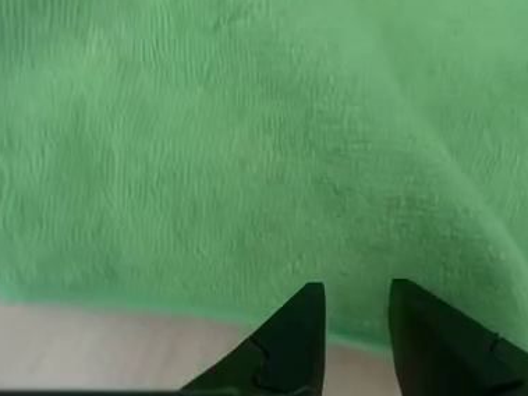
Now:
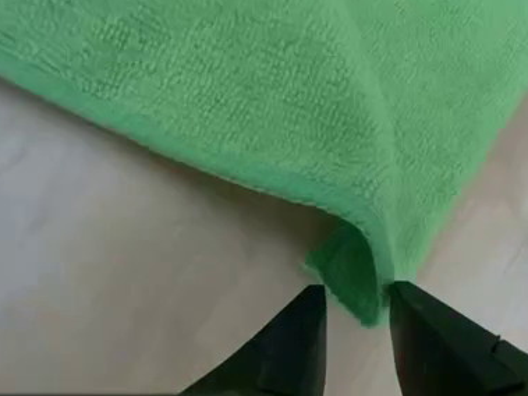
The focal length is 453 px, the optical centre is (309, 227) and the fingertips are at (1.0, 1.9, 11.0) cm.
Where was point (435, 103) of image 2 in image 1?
out of view
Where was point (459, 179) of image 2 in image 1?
out of view
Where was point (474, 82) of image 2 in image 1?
out of view
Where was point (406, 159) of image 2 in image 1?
out of view
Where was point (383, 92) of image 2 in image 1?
[486, 197]
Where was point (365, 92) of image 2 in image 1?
[464, 205]
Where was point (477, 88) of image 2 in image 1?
out of view
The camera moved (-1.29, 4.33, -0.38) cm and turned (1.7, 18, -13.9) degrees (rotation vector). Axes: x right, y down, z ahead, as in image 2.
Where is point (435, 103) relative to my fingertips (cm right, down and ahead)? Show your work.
Match in image 1: out of view, so can't triangulate
Depth ≈ 14.5 cm
Right of the camera = (x - centre x) × depth / focal length = (435 - 309) × 14.5 / 453 = 4.0 cm
Down from the camera = (y - centre y) × depth / focal length = (103 - 227) × 14.5 / 453 = -4.0 cm
Offset = (right, down, depth) - fingertips = (4.0, -4.0, 14.5) - (1.0, 1.9, 11.0) = (3.0, -5.9, 3.5) cm
Between the fingers? no
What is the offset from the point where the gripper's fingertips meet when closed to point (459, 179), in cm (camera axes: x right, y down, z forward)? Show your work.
Match in image 1: out of view, so can't triangulate
Depth ≈ 14.6 cm
Right of the camera = (x - centre x) × depth / focal length = (459 - 309) × 14.6 / 453 = 4.8 cm
Down from the camera = (y - centre y) × depth / focal length = (179 - 227) × 14.6 / 453 = -1.5 cm
Offset = (right, down, depth) - fingertips = (4.8, -1.5, 14.6) - (1.0, 1.9, 11.0) = (3.8, -3.4, 3.6) cm
Between the fingers? no
